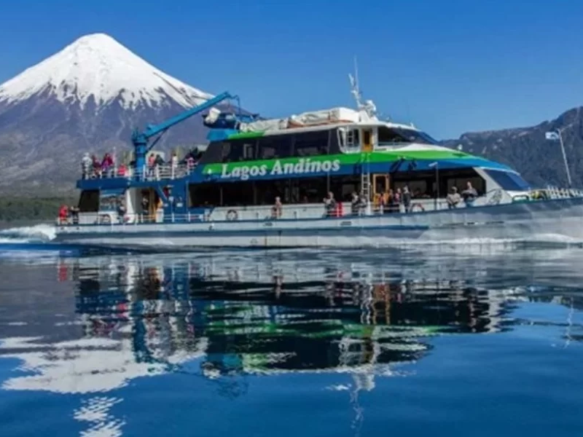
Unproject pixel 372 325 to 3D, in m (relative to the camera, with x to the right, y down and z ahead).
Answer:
(1.04, 1.38, 10.76)

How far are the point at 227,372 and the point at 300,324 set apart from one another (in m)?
3.05

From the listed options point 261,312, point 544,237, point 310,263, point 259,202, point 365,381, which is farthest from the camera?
point 259,202

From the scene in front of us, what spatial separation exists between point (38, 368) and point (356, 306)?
559cm

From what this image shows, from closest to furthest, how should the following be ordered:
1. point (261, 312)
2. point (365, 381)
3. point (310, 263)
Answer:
point (365, 381) < point (261, 312) < point (310, 263)

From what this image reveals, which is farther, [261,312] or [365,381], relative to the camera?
[261,312]

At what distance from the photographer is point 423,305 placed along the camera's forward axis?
12641 millimetres

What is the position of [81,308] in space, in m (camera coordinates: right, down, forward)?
(-3.39, 1.46, 13.49)

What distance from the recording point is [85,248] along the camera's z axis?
112 ft

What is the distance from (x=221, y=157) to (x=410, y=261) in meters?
13.4

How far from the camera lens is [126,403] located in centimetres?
700

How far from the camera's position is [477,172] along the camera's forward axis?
1098 inches

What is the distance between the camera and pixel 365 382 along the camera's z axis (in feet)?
24.8

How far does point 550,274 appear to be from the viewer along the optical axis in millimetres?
17375

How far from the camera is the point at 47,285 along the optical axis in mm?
17781

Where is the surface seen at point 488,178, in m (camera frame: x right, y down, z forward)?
(6.55, -1.34, 27.72)

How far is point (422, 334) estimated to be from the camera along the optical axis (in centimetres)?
997

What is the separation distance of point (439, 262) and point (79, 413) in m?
15.3

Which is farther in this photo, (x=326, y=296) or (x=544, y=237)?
(x=544, y=237)

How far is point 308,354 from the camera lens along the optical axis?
8906mm

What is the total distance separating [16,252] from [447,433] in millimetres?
29095

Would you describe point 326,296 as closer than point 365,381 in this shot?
No

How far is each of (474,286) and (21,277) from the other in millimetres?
11151
